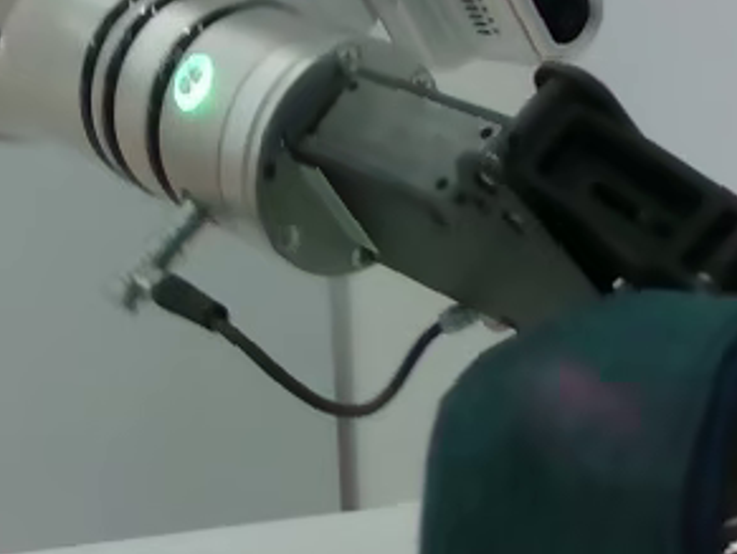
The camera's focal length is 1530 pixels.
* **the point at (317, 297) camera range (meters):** 1.579
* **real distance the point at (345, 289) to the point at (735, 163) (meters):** 0.740
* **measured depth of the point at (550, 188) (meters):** 0.355
